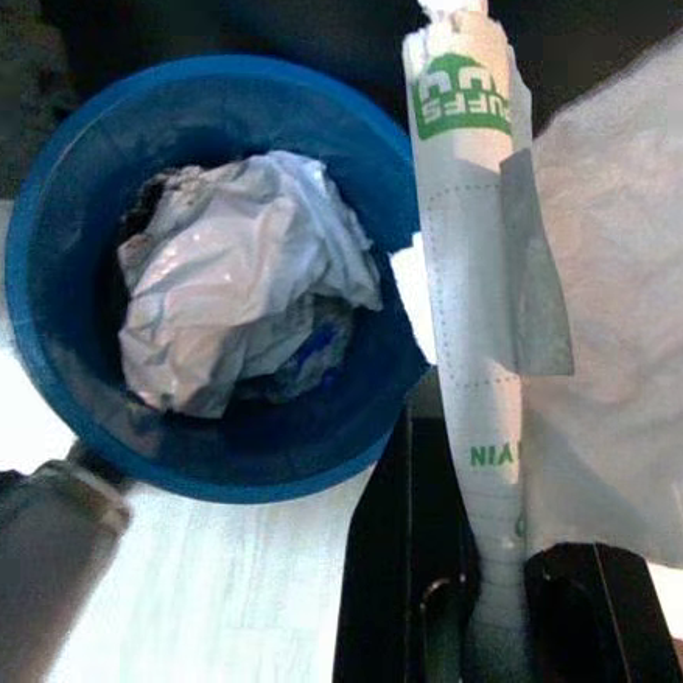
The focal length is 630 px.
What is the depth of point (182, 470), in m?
0.452
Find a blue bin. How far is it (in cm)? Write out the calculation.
Position in the image: (47, 246)
Edge pixels: (200, 58), (227, 502)
Size in pixels = √((227 - 200)² + (502 - 58)²) = 445 px
Real size ≈ 32.3 cm
Distance from the camera = focal length · real size / size in pixels = 630 · 32.3 / 445 = 45.7 cm
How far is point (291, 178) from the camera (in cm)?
58.3
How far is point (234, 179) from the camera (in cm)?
56.3
